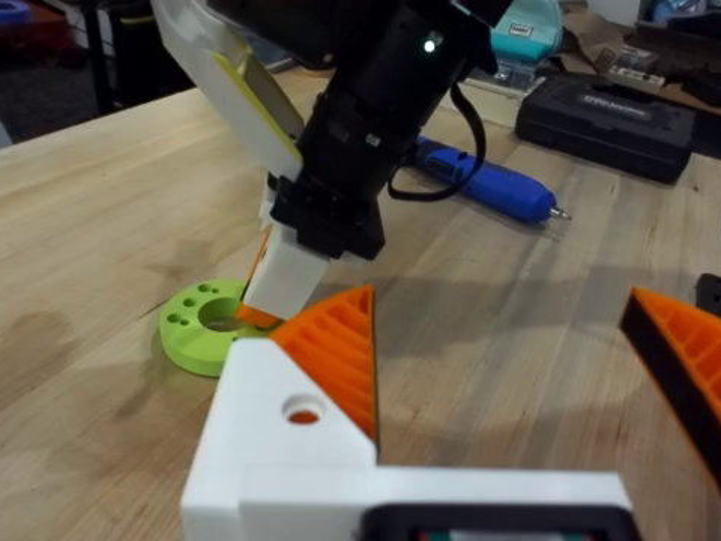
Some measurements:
Operator: Camera-to-point x=412, y=215 range (mm)?
Robot: In camera coordinates, point x=412, y=215 has a depth of 586 mm.
Operator: How far is point x=651, y=478 from me, looking through this camera (mm)?
Robot: In camera coordinates, point x=651, y=478 has a depth of 342 mm.
Operator: From this vantage point, how far off is point x=666, y=244 (mm)?
Robot: The distance from the camera to point x=666, y=244 is 598 mm.
Operator: How much farther into the scene does point x=33, y=451 lie than point x=259, y=411 (mm)?
Robot: Along the optical axis, point x=33, y=451 is offset behind point x=259, y=411 by 196 mm.
Operator: Kindly provide the distance between point x=412, y=215 and point x=490, y=380. (Unit: mm)
Robot: The distance of point x=412, y=215 from point x=490, y=380 is about 237 mm.
Operator: Between point x=427, y=495 and point x=490, y=380, which is at greater depth?
Robot: Between point x=427, y=495 and point x=490, y=380, the one lying at greater depth is point x=490, y=380.
